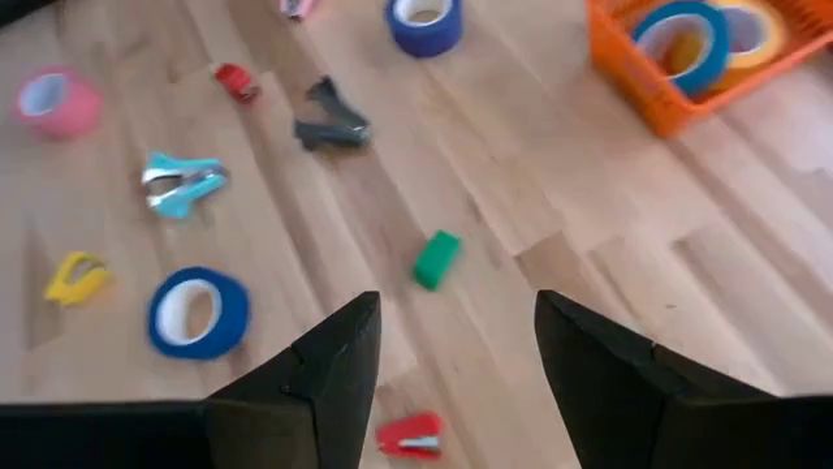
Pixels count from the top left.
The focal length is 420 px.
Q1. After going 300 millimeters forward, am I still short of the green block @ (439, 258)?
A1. no

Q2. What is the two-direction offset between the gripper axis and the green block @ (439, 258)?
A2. 1 millimeter left; 54 millimeters down

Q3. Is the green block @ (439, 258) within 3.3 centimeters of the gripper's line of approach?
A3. no

